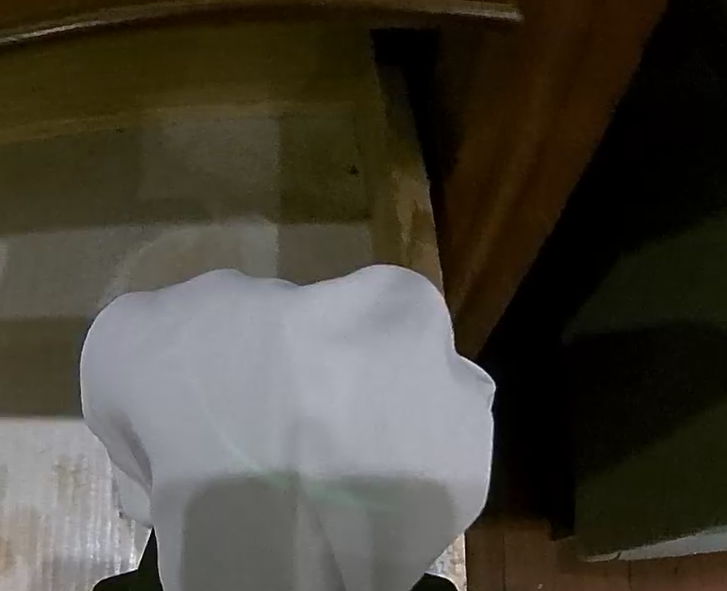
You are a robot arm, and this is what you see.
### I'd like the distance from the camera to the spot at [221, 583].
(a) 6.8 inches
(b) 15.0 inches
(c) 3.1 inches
c

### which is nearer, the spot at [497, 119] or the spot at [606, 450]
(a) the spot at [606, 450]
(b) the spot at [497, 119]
b

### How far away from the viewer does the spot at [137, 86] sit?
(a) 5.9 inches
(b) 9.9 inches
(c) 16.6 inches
b

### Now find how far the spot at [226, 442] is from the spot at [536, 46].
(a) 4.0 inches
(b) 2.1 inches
a

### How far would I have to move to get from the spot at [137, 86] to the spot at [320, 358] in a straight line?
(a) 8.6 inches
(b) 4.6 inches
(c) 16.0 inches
a

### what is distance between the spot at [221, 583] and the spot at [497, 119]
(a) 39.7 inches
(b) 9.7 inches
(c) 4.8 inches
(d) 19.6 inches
c

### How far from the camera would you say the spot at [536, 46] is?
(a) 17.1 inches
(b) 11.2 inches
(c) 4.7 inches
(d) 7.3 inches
c

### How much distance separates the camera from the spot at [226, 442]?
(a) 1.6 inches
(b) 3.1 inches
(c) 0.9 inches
b

